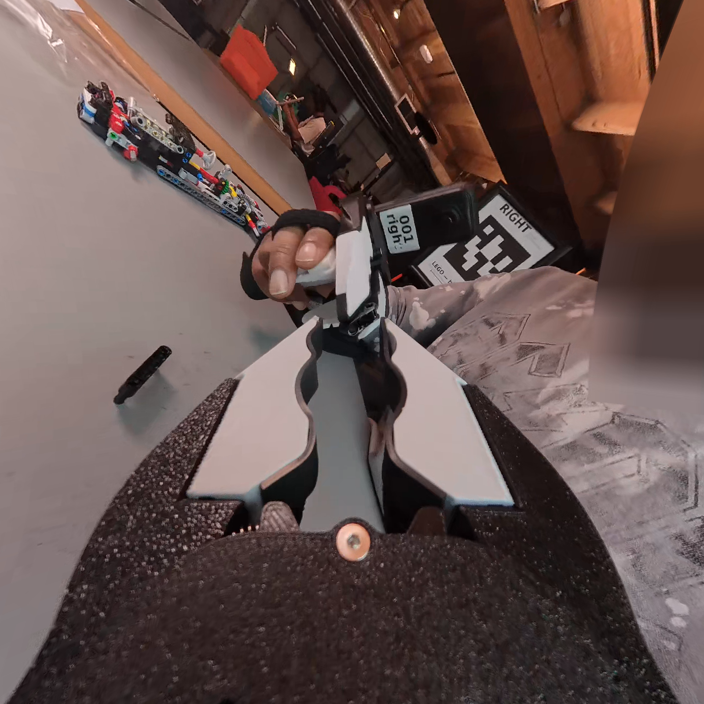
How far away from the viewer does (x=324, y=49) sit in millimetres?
4541

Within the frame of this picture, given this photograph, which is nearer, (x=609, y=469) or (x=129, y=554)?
(x=129, y=554)

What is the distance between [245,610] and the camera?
0.144 ft

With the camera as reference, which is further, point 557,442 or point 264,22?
point 264,22

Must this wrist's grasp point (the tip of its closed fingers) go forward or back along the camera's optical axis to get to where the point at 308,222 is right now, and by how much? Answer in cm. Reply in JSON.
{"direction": "forward", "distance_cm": 4.2}

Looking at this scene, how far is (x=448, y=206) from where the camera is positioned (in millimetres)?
237

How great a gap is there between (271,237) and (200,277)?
10.6 centimetres

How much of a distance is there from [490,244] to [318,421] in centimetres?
71.1

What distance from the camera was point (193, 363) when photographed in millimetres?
208

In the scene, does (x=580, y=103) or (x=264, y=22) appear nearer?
(x=580, y=103)

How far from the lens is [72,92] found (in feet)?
1.01

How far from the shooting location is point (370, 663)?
1.54 inches

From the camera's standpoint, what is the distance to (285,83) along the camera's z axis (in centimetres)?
412.0

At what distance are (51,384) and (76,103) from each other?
1.127ft

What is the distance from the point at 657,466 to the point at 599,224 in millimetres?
5294

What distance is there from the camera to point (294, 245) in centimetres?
18.7

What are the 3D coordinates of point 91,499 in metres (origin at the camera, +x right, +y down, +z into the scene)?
(-0.108, 0.061, 0.122)

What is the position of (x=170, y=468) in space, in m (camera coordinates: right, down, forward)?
(-0.042, 0.027, 0.068)

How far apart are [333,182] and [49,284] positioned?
5483 millimetres

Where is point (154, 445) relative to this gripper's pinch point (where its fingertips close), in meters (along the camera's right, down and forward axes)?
(-0.103, 0.063, 0.001)

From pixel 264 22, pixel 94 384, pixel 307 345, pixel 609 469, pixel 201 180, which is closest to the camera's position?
pixel 307 345

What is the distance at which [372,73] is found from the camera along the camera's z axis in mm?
4858

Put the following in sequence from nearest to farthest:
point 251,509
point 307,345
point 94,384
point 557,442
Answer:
point 251,509 → point 307,345 → point 94,384 → point 557,442

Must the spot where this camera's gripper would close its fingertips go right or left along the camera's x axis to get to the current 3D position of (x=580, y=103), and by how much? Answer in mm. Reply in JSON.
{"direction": "right", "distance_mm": 2601}

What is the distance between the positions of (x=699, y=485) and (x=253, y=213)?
523mm

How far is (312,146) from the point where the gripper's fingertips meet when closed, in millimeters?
4098

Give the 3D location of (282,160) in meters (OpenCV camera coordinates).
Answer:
(-0.231, -0.638, 0.981)
